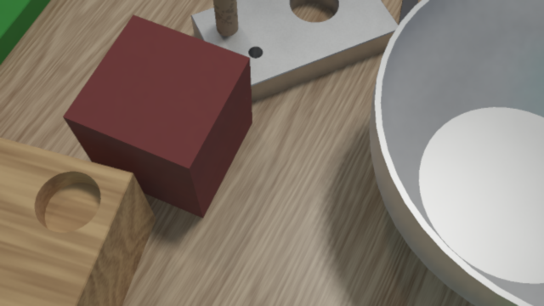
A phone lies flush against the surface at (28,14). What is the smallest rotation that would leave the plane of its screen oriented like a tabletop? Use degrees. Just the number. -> 90
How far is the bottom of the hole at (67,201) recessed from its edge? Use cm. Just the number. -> 1.1
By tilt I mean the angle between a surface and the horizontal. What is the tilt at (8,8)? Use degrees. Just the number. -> 0
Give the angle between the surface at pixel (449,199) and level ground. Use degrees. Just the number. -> 0
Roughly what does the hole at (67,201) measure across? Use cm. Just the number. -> 2.4
